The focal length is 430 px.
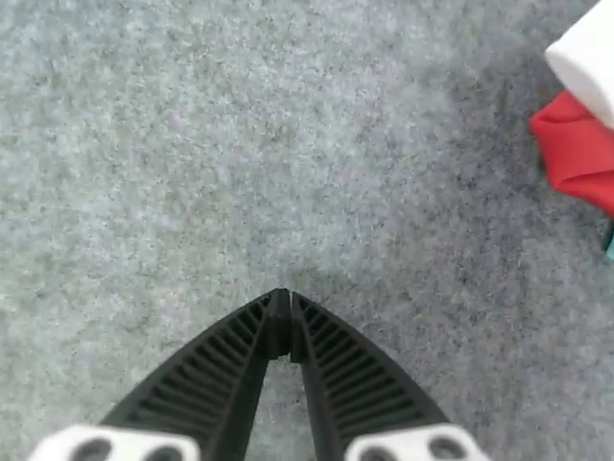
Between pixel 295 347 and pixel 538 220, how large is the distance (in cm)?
9.2

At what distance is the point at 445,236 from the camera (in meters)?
0.143

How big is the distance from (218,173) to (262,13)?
0.056 meters

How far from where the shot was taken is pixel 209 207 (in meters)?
0.138

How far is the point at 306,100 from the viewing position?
0.143m

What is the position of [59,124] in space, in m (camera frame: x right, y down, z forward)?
(-0.081, -0.034, 0.136)

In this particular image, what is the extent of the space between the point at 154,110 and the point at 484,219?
0.371 ft

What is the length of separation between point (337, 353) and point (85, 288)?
8.2 cm

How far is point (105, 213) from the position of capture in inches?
5.32

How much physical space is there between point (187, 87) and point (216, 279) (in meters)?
0.063

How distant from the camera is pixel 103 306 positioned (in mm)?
133

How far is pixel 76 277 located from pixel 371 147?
0.101 metres

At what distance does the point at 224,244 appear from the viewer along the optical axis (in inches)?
5.39

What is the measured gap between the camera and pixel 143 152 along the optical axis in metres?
0.138

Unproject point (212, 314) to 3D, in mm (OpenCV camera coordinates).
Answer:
(-32, 26, 135)

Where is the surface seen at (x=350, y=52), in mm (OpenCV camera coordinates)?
(11, -60, 145)

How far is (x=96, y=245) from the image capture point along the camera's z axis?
0.134 m

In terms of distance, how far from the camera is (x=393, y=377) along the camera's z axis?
93 mm
